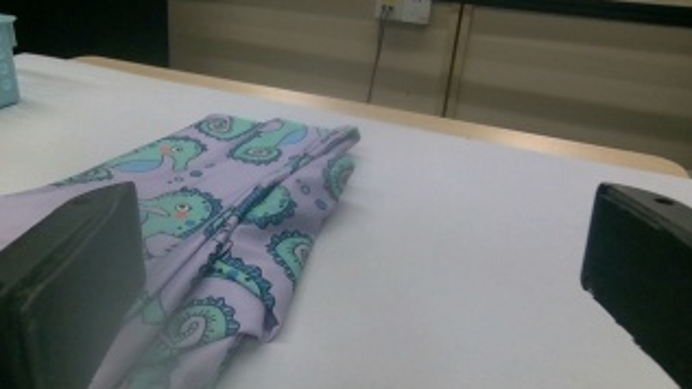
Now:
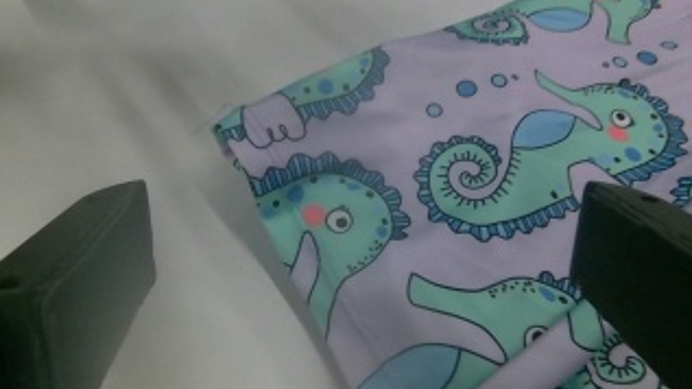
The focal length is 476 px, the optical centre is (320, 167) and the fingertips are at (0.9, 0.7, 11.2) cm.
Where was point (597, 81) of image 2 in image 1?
[165, 192]
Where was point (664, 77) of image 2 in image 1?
[208, 181]
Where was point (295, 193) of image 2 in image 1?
out of view
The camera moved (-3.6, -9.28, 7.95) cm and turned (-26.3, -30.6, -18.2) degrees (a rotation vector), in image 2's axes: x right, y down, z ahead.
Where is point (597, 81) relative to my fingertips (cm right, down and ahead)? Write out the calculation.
In image 1: (165, 192)
Lens distortion: small
Without the rotation = (165, 192) rotated by (26.3, 30.6, 18.2) degrees = (463, -50)
Disparity in x = 463 - 597 = -134 px
Pixels from centre = 463 - 320 = 143 px
Depth = (focal length × move right - pixels from centre × move ahead) / disparity = (476 × (-3.6) - 143 × 7.95) / (-134) = (-1713.6 - 1136.85) / (-134) = -2850.45 / (-134) = 21.3 cm
Right of the camera = (x - centre x) × depth / focal length = (597 - 320) × 21.3 / 476 = 12.4 cm
Down from the camera = (y - centre y) × depth / focal length = (81 - 167) × 21.3 / 476 = -3.8 cm
Offset = (right, down, depth) - fingertips = (12.4, -3.8, 21.3) - (0.9, 0.7, 11.2) = (11.5, -4.5, 10.1) cm
Would the fingertips close on that exact spot? no
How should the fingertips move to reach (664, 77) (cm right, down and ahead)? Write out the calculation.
In image 1: (208, 181)
Lens distortion: small
Without the rotation = (208, 181) rotated by (26.3, 30.6, 18.2) degrees = (513, -53)
Disparity in x = 513 - 664 = -151 px
Pixels from centre = 513 - 320 = 193 px
Depth = (focal length × move right - pixels from centre × move ahead) / disparity = (476 × (-3.6) - 193 × 7.95) / (-151) = (-1713.6 - 1534.35) / (-151) = -3247.95 / (-151) = 21.5 cm
Right of the camera ≈ 15.7 cm
Down from the camera ≈ -4.1 cm
Offset = (right, down, depth) - fingertips = (15.7, -4.1, 21.5) - (0.9, 0.7, 11.2) = (14.8, -4.8, 10.3) cm
Would the fingertips close on that exact spot? no
